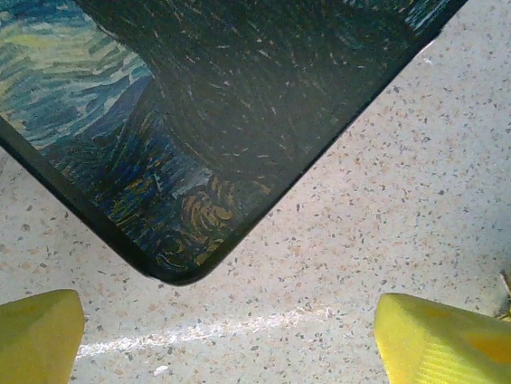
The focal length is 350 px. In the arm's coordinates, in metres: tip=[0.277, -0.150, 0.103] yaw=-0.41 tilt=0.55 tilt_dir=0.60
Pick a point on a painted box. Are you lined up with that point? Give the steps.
Painted box: at (231, 100)
Where the gripper would land: (172, 244)
Error right in the picture: about 0.004 m
Error up in the picture: about 0.057 m
Picture right, in the arm's axes = (cos(yaw), sin(yaw)) = (cos(-0.41), sin(-0.41)) = (0.917, -0.399)
Picture up, in the arm's axes = (-sin(yaw), cos(yaw)) = (0.399, 0.917)
Move = error right * picture right + error up * picture up = 0.004 * (0.917, -0.399) + 0.057 * (0.399, 0.917) = (0.026, 0.051) m
Goal = tip + move = (0.277, -0.150) + (0.026, 0.051) = (0.303, -0.099) m
Length of the move = sqrt(0.026^2 + 0.051^2) = 0.057 m
Lined up (within 0.02 m)? 0.057 >= 0.02, so no
